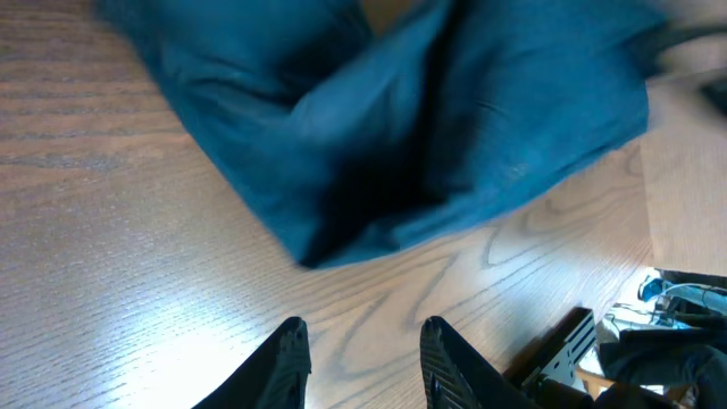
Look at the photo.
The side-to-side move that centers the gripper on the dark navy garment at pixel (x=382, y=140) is 0.015m right.
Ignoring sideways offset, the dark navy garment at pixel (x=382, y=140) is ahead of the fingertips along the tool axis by 0.272m.
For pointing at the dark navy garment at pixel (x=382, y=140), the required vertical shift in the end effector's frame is down.
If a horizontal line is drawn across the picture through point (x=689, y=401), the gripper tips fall above it.
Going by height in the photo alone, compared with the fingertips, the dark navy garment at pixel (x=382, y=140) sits higher.
